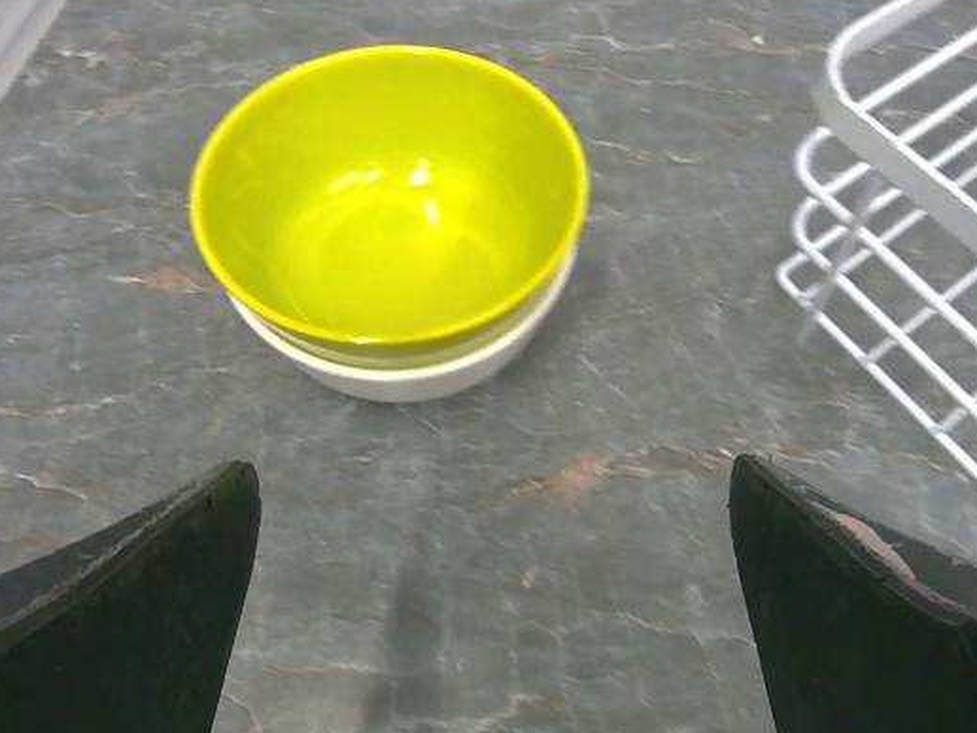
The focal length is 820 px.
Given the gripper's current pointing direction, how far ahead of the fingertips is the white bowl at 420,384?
Estimated 68 millimeters.

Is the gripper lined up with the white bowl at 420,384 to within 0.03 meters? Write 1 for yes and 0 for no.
0

